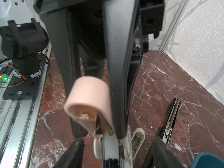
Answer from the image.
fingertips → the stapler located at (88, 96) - 0.058 m
